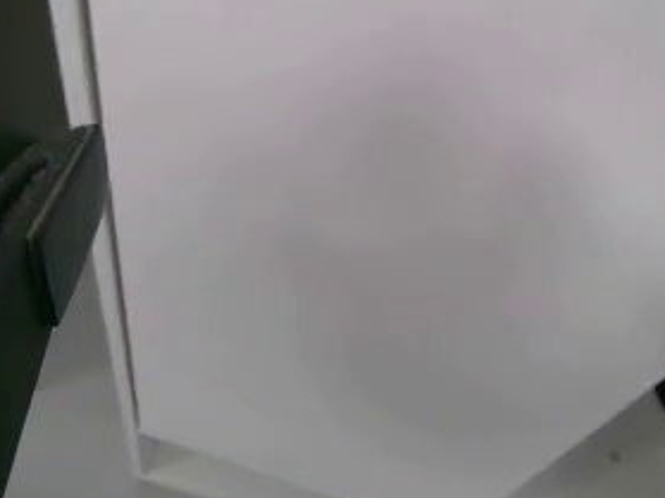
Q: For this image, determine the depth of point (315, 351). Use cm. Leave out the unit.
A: 43
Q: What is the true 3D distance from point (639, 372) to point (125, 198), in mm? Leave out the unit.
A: 261
